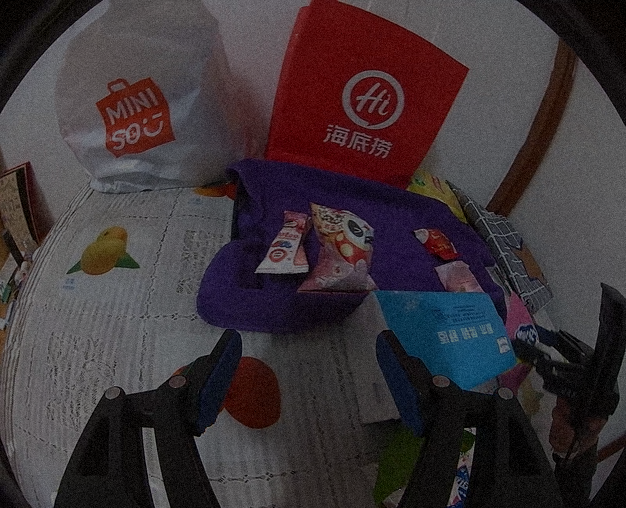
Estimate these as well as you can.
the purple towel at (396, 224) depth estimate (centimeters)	32.8
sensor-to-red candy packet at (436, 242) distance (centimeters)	30.0
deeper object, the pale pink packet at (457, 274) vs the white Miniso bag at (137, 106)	pale pink packet
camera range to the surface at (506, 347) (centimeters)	15.6
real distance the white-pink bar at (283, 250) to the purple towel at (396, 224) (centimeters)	20.8
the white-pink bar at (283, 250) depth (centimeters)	18.9
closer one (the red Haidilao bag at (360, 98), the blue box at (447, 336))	blue box
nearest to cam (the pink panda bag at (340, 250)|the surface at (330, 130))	pink panda bag at (340, 250)
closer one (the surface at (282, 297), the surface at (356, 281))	surface at (282, 297)
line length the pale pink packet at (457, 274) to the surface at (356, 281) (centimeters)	15.7
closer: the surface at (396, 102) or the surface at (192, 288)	surface at (192, 288)
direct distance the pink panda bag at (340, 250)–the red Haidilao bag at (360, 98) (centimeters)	20.5
